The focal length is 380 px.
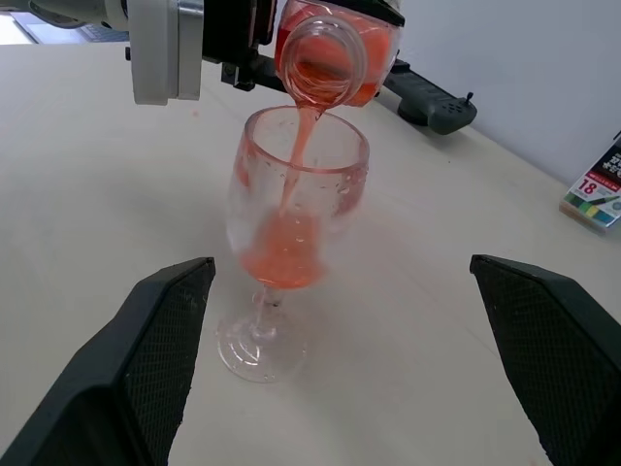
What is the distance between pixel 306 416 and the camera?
0.818 ft

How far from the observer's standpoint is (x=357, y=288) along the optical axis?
340 millimetres

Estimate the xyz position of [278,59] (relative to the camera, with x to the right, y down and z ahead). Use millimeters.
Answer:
(-12, -78, 170)

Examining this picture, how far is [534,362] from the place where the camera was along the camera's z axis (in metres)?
0.076

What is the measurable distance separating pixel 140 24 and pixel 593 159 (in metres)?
0.633

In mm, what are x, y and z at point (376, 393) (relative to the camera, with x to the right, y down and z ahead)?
(50, 114, 271)

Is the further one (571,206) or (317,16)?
(571,206)

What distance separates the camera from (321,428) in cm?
24.5

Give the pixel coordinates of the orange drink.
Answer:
(294,160)

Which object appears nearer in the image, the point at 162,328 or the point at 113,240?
the point at 162,328

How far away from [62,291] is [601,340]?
12.32 inches

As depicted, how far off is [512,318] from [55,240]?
33.6 centimetres

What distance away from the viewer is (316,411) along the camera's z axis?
253mm

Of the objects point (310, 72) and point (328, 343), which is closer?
point (310, 72)

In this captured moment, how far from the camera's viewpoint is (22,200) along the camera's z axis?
33.2 centimetres

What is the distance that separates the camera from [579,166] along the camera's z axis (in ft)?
1.856

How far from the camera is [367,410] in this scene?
261mm

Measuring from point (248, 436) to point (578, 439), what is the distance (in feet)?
0.679
